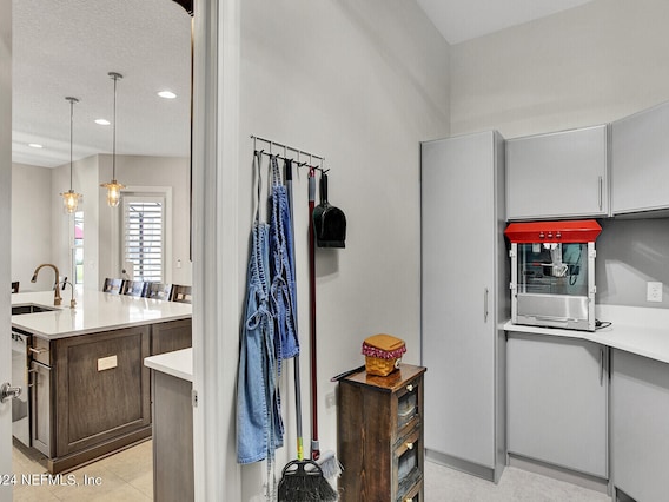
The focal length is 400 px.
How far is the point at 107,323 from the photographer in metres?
3.05

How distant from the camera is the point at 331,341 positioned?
1.90 m

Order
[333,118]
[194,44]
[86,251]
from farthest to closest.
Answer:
[86,251]
[333,118]
[194,44]

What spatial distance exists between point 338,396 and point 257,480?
21.4 inches

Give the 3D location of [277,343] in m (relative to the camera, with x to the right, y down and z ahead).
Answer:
(-0.21, 0.34, 1.49)

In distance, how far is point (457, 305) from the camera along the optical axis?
260cm

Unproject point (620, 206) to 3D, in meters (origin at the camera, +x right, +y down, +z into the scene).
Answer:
(1.69, -0.26, 2.29)

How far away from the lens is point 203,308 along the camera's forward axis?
139cm

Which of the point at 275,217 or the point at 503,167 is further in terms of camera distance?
the point at 503,167

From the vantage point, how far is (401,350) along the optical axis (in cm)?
194

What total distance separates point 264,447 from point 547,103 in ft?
9.78

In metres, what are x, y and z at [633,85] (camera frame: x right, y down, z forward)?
(2.01, -1.11, 2.59)

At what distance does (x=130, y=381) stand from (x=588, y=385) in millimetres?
3187

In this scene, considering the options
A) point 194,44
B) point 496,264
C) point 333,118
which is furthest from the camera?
point 496,264

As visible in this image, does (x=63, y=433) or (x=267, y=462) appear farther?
(x=63, y=433)

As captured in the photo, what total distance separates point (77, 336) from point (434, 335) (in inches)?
96.7

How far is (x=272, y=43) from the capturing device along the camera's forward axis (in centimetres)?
161

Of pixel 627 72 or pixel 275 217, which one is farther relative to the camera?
pixel 627 72

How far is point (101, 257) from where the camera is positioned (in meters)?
6.72

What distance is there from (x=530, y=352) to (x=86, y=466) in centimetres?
312

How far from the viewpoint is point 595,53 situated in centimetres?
273

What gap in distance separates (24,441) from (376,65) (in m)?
3.49

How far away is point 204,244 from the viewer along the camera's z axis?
1.39 m
